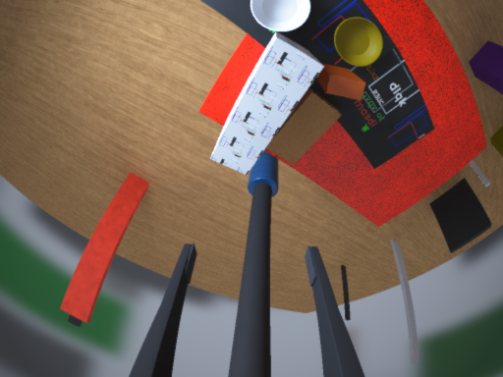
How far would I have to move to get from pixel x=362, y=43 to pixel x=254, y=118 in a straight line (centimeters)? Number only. 28.2
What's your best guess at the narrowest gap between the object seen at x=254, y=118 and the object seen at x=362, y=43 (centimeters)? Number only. 5.1
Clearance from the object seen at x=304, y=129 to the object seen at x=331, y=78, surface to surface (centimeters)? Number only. 2.7
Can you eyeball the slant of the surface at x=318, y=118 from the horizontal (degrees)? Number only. 0
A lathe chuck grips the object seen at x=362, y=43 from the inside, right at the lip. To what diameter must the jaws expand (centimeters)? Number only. 9.7
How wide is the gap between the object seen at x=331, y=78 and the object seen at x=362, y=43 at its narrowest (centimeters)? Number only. 1.5
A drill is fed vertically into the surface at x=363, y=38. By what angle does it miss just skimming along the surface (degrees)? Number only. 88
